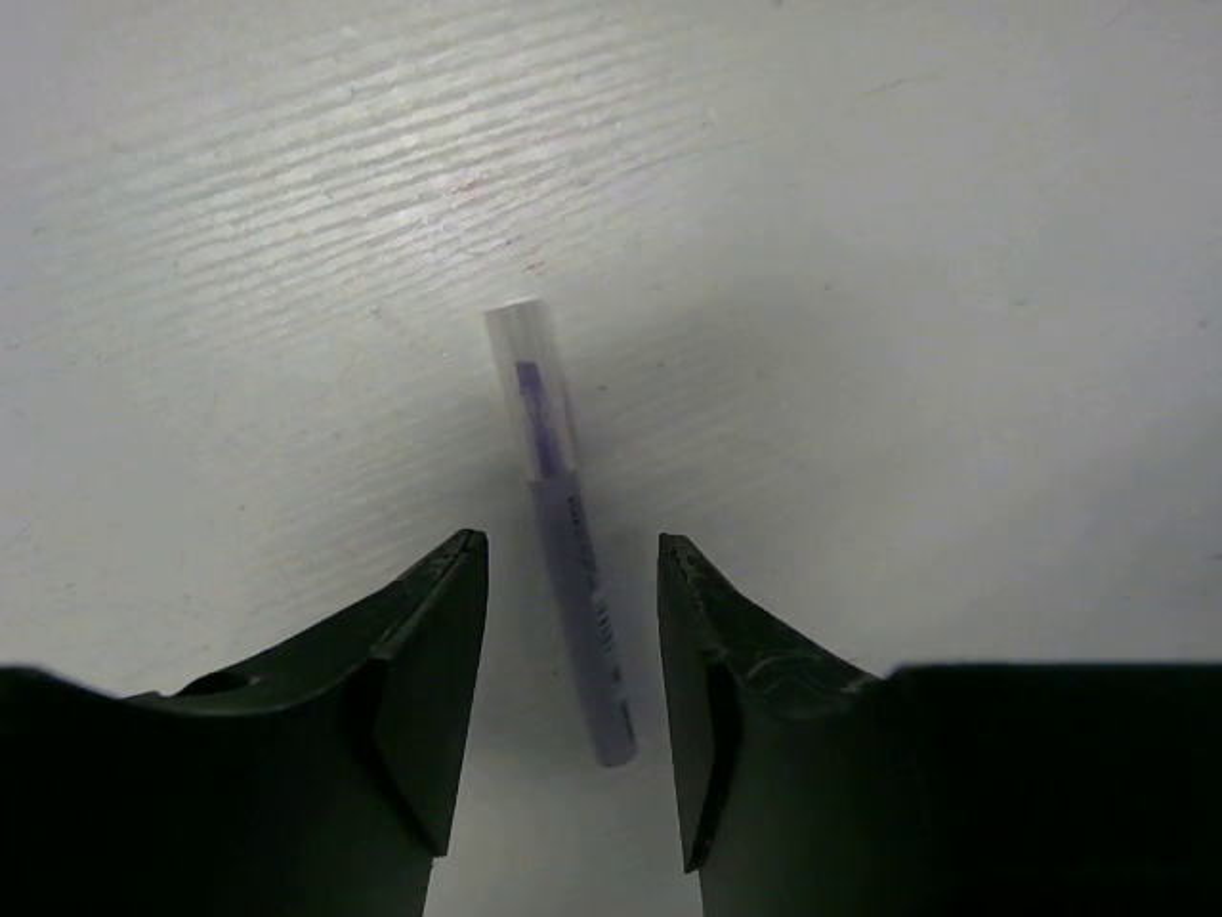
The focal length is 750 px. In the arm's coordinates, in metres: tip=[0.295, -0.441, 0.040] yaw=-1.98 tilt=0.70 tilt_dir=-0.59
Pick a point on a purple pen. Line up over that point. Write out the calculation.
Purple pen: at (569, 575)
Where the gripper would land: (558, 517)
Error right in the picture: about 0.002 m
Error up in the picture: about -0.014 m
Picture right, in the arm's axes = (cos(yaw), sin(yaw)) = (cos(-1.98), sin(-1.98)) = (-0.398, -0.917)
Picture up, in the arm's axes = (-sin(yaw), cos(yaw)) = (0.917, -0.398)
Move = error right * picture right + error up * picture up = 0.002 * (-0.398, -0.917) + (-0.014) * (0.917, -0.398) = (-0.014, 0.004) m
New position = tip + move = (0.295, -0.441) + (-0.014, 0.004) = (0.281, -0.437) m
Length of the move = sqrt((-0.014)^2 + 0.004^2) = 0.015 m
Lined up before moving (within 0.02 m)? 0.015 < 0.02, so yes
